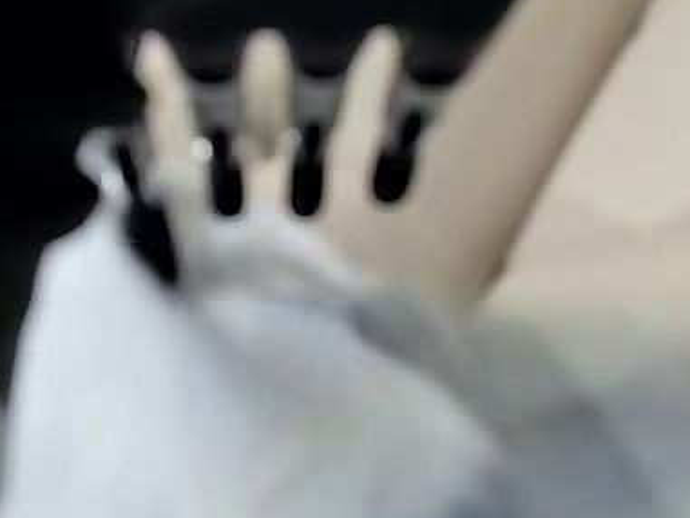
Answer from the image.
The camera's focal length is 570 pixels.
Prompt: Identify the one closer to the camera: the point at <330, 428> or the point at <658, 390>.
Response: the point at <330, 428>

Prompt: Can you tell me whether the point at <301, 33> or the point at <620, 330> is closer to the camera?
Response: the point at <301, 33>

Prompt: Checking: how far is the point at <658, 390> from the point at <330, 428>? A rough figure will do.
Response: around 4 inches

